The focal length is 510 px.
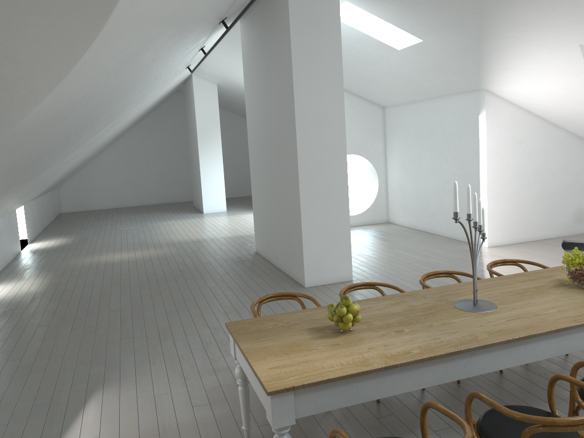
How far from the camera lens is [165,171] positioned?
737 inches

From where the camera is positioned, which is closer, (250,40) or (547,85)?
(547,85)

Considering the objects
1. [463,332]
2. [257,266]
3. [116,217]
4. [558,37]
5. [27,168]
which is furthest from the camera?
[116,217]

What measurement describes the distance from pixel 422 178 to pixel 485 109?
2245 millimetres

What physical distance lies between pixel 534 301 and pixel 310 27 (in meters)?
4.49

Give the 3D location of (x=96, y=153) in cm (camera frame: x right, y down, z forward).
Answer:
(-626, -161, 1620)

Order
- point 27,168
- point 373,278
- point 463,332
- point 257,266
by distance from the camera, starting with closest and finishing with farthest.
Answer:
point 463,332 → point 27,168 → point 373,278 → point 257,266

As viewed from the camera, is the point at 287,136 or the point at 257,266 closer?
the point at 287,136

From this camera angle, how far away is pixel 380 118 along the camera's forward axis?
1136 centimetres

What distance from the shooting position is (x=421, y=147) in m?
10.1

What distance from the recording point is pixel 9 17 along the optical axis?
2275 mm

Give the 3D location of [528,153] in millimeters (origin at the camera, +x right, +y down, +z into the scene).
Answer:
(4014, -861, 8585)

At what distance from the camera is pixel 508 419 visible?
253cm

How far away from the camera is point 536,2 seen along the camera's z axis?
17.3 ft

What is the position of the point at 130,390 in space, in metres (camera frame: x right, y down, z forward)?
(-1.32, 1.53, 4.15)

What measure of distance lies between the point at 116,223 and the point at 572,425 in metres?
13.5

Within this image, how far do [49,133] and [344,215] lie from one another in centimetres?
385

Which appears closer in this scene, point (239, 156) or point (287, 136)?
point (287, 136)

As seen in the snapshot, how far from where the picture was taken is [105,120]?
7275 millimetres

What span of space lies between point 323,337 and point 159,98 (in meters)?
12.1

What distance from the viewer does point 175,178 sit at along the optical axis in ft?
61.9

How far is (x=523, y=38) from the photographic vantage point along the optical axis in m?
6.12

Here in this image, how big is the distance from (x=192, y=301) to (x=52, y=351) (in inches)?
71.1
